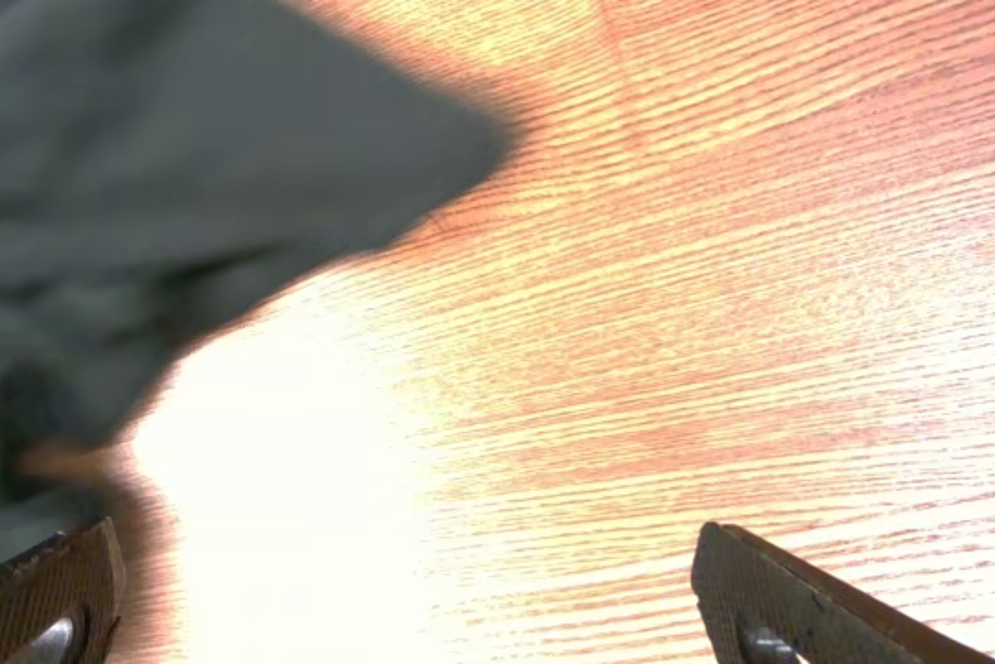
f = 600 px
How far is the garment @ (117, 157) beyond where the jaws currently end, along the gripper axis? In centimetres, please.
19.0
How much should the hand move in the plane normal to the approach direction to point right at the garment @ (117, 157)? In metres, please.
0.131 left and 0.033 up
